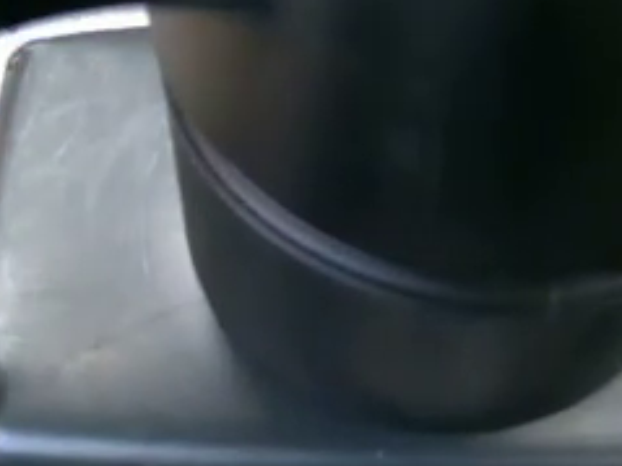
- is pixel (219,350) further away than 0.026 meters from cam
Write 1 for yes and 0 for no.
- 1
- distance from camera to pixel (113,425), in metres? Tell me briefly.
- Roughly 0.059 meters.
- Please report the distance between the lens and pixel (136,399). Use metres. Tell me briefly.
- 0.060 meters, roughly.
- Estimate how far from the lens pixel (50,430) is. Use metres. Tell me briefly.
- Looks like 0.059 meters.
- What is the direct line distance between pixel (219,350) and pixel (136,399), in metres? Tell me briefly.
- Around 0.007 meters.
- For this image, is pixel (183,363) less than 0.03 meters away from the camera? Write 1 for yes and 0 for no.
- 0
